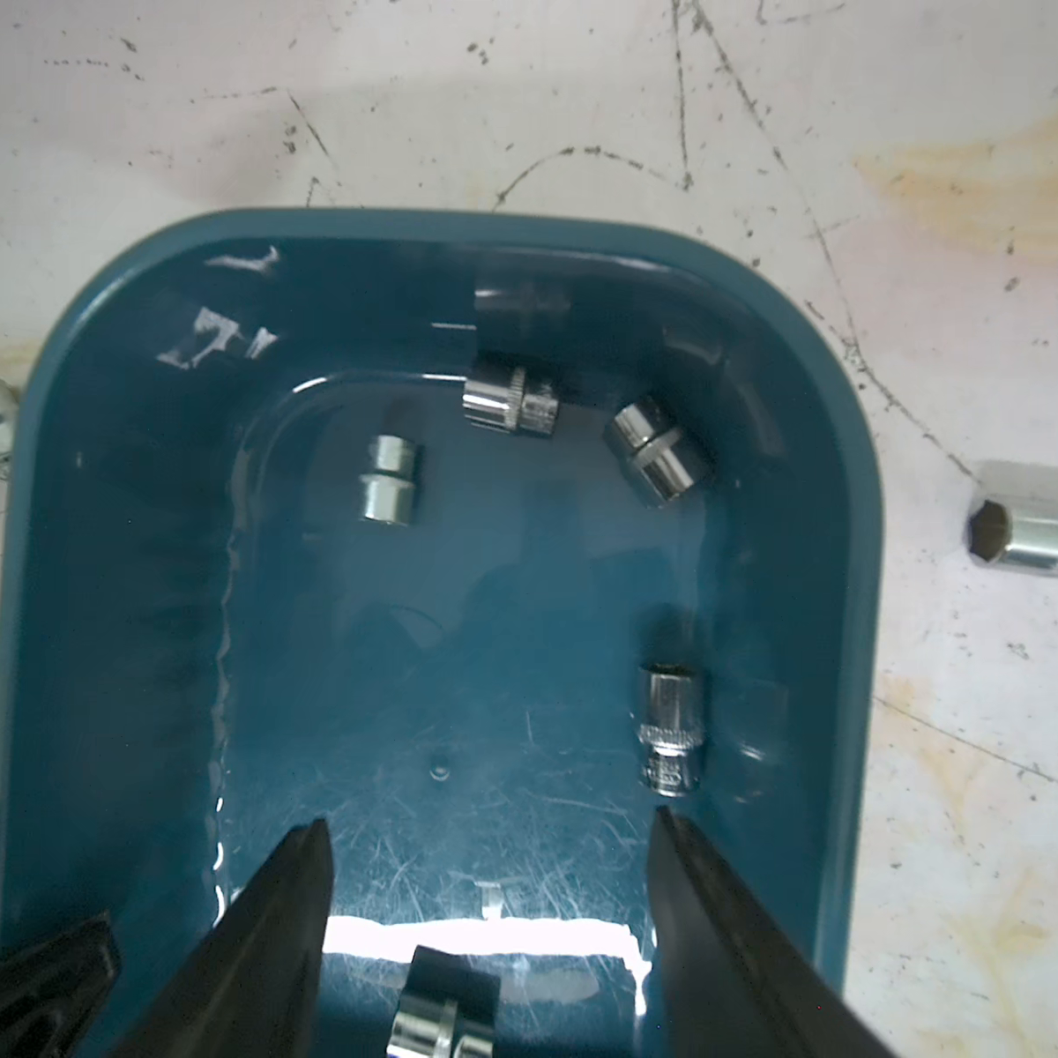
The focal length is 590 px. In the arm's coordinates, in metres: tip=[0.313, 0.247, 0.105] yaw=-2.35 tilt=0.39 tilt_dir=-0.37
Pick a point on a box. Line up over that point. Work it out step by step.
Box: at (440, 618)
Going straight down, the gripper lands at: (532, 670)
Error right in the image ≈ -0.028 m
Error up in the image ≈ 0.013 m
Image right, in the arm's axes = (cos(yaw), sin(yaw)) = (cos(-2.35), sin(-2.35)) = (-0.703, -0.711)
Image up, in the arm's axes = (-sin(yaw), cos(yaw)) = (0.711, -0.703)
Move = error right * image right + error up * image up = -0.028 * (-0.703, -0.711) + 0.013 * (0.711, -0.703) = (0.029, 0.011) m
New position = tip + move = (0.313, 0.247) + (0.029, 0.011) = (0.342, 0.258) m
Length of the move = sqrt(0.029^2 + 0.011^2) = 0.031 m
Lined up before the move (within 0.02 m)? 0.031 >= 0.02, so no
